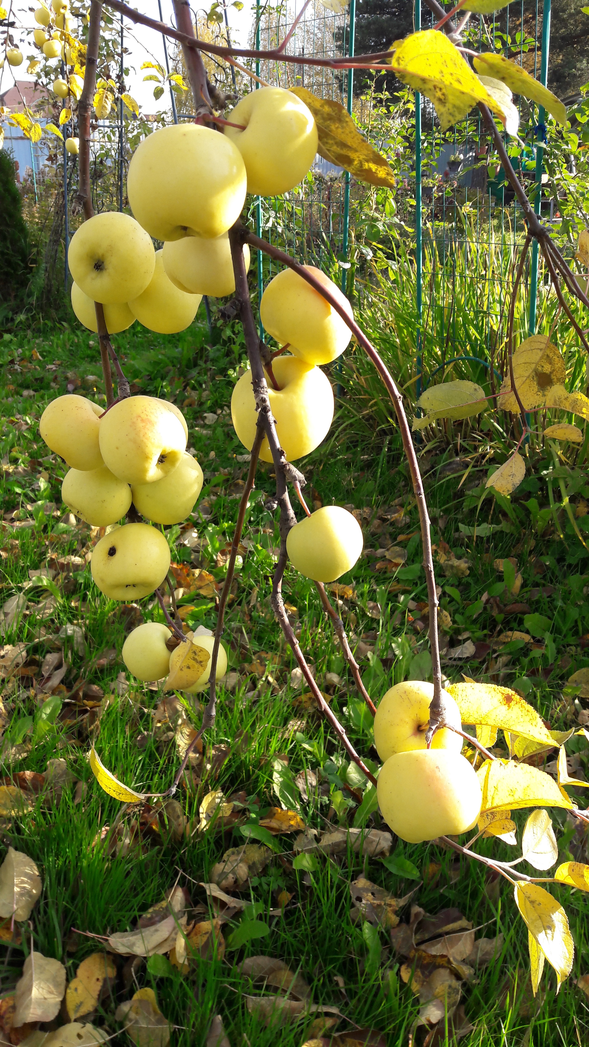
Tell me the distance between the camera and the spot at pixel column 550, row 396. 0.666 m.
Can you tell how far the yellow autumn leaf at column 441, row 76 is from the camera? 0.458 m.
How far is the drooping branch at column 409, row 454 from where the picture was taken? 0.529 m.
Which is at a greater distance from the camera, the spot at pixel column 177, row 178 or the spot at pixel column 143, row 444? The spot at pixel column 143, row 444.
distance camera the cluster of apples at column 420, row 769 0.516 m.
Give the depth of the yellow apple at column 186, row 182 relative to the camera. 0.473 m.
